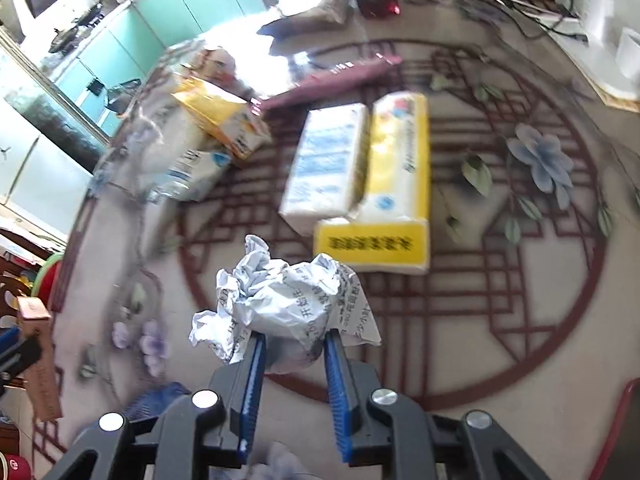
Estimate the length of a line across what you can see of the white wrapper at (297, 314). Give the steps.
Real size ~ 8.1 cm
Opposite edges: (216, 293), (379, 335)
Size in pixels = sqrt((379 - 216)**2 + (335 - 293)**2) = 168 px
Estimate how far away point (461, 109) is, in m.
0.256
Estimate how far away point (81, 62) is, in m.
1.418
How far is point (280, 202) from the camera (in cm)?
27.6
